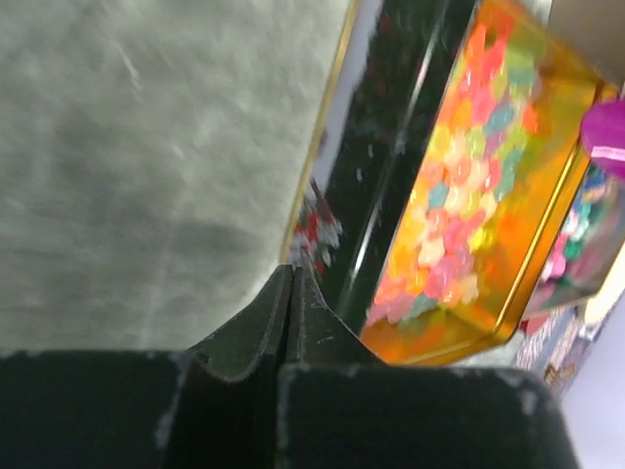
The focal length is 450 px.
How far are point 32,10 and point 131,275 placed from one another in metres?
0.089

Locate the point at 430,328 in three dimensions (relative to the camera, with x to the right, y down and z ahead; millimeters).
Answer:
(75, 60, 288)

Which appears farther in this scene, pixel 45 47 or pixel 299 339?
pixel 45 47

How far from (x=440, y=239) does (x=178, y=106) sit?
7.25 inches

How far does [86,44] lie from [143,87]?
0.020 meters

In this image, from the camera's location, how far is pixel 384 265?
170 millimetres

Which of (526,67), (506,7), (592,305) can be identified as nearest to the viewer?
(506,7)

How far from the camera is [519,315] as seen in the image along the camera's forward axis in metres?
0.296

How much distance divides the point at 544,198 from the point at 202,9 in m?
0.239

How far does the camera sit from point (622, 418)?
75.8 cm

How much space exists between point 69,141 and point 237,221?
0.070 m

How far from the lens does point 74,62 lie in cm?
12.6

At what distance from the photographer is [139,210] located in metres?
0.157

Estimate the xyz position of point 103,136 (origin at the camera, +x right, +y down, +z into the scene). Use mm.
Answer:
(-65, -30, 140)

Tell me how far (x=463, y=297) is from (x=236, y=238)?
0.196m

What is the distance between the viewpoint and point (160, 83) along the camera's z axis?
0.144m

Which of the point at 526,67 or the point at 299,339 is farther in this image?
the point at 526,67

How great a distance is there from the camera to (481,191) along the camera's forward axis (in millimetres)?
284

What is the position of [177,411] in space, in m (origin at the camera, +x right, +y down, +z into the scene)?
(-0.010, 0.014, 0.035)

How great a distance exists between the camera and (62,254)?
147 millimetres

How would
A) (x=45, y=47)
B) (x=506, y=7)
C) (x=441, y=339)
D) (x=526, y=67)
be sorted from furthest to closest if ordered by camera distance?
(x=441, y=339) → (x=526, y=67) → (x=506, y=7) → (x=45, y=47)

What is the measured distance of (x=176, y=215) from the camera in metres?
0.167
